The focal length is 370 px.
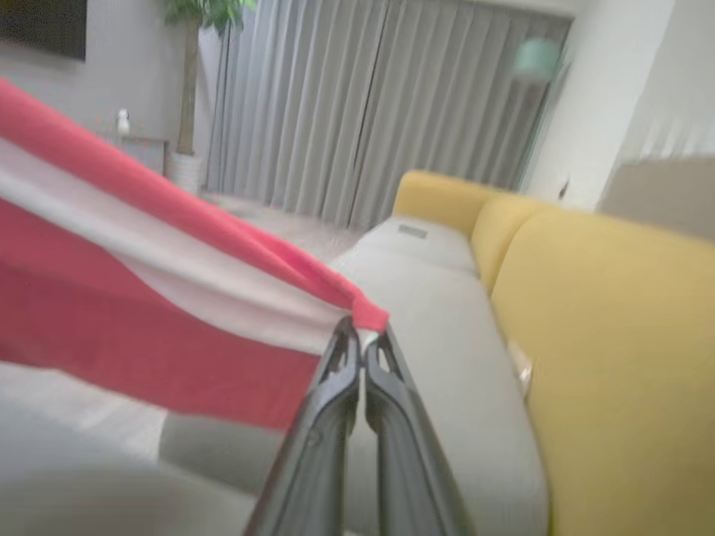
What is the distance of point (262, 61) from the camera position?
358.9cm

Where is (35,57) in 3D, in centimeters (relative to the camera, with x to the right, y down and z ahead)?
(-182.9, -119.8, 209.7)

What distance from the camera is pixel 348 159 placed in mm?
3621

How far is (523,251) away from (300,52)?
3200 mm

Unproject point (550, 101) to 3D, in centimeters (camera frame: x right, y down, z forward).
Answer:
(151.9, -130.6, 295.5)

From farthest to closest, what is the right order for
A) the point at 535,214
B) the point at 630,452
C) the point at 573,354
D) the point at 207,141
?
the point at 207,141 > the point at 535,214 > the point at 573,354 > the point at 630,452

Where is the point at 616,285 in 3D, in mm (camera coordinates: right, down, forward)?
(401, 27, 560)

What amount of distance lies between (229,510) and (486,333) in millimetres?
708

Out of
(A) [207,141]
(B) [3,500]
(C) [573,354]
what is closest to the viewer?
(B) [3,500]

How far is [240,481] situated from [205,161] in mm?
3825

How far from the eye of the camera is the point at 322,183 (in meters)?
3.72

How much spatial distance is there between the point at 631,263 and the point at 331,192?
3314 millimetres

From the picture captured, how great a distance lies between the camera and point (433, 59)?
10.777 feet

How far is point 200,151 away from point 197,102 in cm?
43.6

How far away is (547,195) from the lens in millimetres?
2270

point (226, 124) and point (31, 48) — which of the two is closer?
point (31, 48)

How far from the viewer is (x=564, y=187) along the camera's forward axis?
1957mm

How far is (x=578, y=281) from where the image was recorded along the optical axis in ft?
2.27

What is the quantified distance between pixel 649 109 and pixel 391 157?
92.37 inches

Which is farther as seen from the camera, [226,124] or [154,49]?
[226,124]

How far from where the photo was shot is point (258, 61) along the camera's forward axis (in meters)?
3.60

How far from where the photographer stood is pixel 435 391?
577mm

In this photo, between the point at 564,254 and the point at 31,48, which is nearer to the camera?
the point at 564,254
